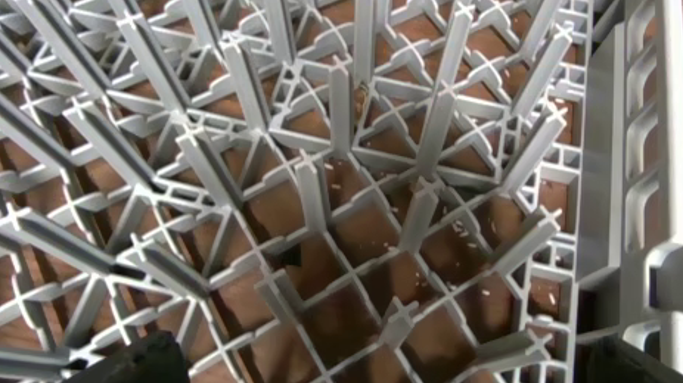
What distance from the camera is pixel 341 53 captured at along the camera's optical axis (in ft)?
1.106

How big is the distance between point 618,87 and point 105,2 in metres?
0.352

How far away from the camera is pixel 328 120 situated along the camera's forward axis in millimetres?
316

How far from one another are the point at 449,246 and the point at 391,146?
2.94 inches

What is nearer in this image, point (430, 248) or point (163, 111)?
point (430, 248)

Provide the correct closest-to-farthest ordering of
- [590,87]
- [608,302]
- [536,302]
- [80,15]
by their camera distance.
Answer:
1. [608,302]
2. [536,302]
3. [590,87]
4. [80,15]

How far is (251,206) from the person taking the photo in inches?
11.78

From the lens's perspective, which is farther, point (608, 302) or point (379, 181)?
point (379, 181)

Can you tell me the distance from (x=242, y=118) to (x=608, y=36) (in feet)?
0.813

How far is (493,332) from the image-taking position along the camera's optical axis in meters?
0.267

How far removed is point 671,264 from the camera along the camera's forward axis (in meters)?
0.190

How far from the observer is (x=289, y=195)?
302mm

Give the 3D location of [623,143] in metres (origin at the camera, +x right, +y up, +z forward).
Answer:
(0.155, 0.026, 0.249)

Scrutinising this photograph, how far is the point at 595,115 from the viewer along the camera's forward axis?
0.954 ft

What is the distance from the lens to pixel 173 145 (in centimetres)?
31.2

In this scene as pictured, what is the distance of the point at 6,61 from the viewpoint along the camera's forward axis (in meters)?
0.321

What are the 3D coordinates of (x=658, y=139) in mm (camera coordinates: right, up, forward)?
(152, 25, 215)

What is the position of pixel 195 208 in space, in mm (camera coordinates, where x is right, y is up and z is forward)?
(-84, -10, 288)

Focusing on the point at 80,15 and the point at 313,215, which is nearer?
the point at 313,215

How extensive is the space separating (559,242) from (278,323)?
0.169 m

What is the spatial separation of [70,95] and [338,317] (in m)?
0.230

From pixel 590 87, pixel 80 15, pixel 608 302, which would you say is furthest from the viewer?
pixel 80 15

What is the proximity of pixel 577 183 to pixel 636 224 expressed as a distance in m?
0.071
